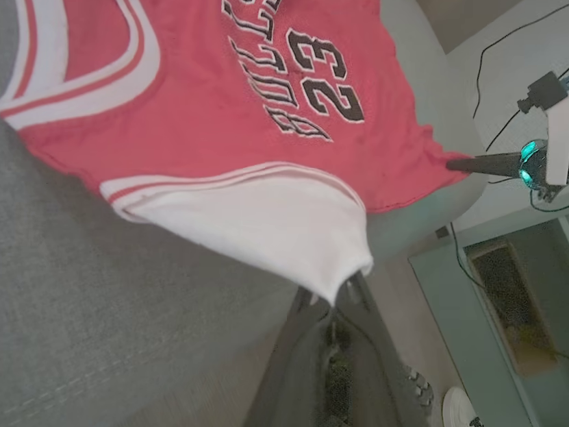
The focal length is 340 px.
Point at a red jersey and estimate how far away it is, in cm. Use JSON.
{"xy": [200, 136], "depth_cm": 19.5}
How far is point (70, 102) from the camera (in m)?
0.16
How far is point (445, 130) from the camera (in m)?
0.56
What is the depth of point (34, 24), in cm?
16.6
